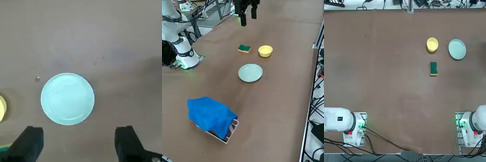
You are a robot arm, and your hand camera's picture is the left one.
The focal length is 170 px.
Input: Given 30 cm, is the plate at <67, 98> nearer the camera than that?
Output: no
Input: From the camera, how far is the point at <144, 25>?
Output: 56.4 cm
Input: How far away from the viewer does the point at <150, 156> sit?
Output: 9.4 cm
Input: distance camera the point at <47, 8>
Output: 56.4 cm
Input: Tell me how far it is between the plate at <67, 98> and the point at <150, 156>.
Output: 51.4 cm
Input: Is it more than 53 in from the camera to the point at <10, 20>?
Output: no
